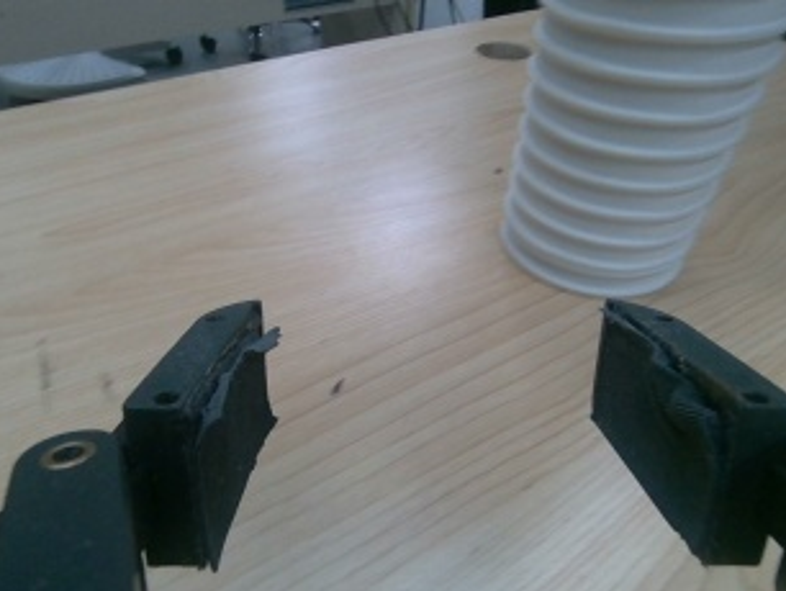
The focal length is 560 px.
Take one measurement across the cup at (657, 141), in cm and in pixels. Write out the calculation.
Actual span: about 8.1 cm
Edge pixels: (524, 118), (731, 154)
Apparent span = sqrt((731 - 524)^2 + (154 - 118)^2) = 210 px
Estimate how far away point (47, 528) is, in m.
0.056
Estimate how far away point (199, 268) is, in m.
0.264
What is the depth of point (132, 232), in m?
0.286
